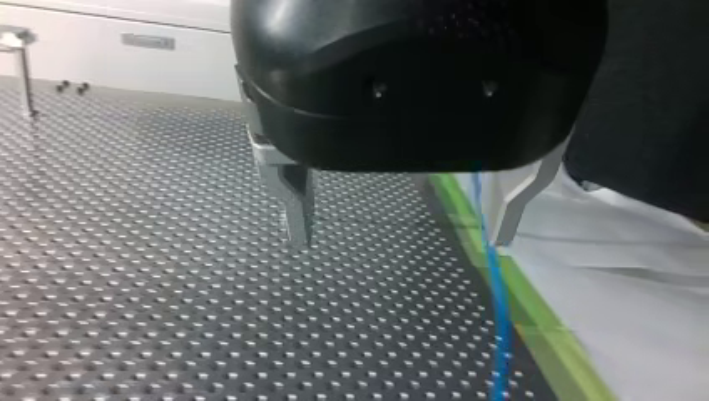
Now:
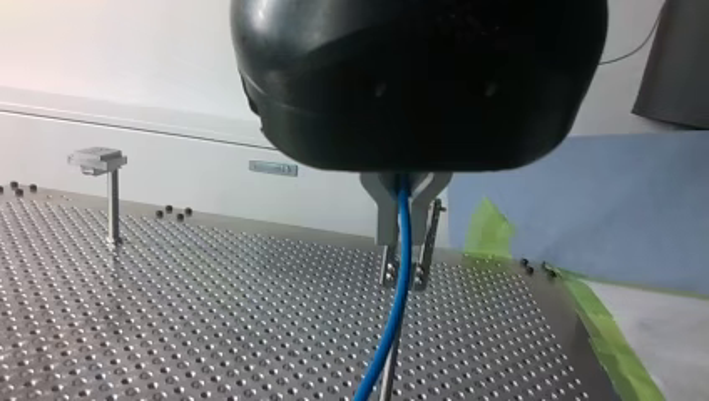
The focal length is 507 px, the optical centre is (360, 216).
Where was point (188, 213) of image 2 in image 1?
[85, 87]
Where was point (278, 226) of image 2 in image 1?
[175, 96]
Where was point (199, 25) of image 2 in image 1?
out of view
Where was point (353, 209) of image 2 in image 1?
[232, 81]
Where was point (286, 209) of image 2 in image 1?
[166, 83]
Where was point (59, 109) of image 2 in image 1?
out of view
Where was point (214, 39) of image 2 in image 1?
out of view
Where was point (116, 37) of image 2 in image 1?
out of view
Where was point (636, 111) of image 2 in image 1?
out of view
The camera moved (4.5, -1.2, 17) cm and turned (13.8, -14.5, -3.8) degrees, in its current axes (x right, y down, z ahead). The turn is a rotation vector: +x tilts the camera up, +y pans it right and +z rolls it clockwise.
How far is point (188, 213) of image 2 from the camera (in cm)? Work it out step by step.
Match in image 1: (85, 87)
Lens distortion: small
With the camera's turn undone = (85, 87) rotated by (-13.8, 14.5, 3.8) degrees = (244, 206)
Shift in x = 244 - 188 = 56 px
Pixels from centre = 244 - 360 = -116 px
Depth = (focal length × move right - pixels from centre × move ahead) / shift = (507 × 4.5 - (-116) × 17) / 56 = (2281.5 - (-1972)) / 56 = 4253.5 / 56 = 76.0 cm
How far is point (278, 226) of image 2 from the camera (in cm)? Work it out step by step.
Match in image 1: (175, 96)
Lens distortion: small
With the camera's turn undone = (175, 96) rotated by (-13.8, 14.5, 3.8) degrees = (318, 217)
Shift in x = 318 - 278 = 40 px
Pixels from centre = 318 - 360 = -42 px
Depth = (focal length × move right - pixels from centre × move ahead) / shift = (507 × 4.5 - (-42) × 17) / 40 = (2281.5 - (-714)) / 40 = 2995.5 / 40 = 74.9 cm
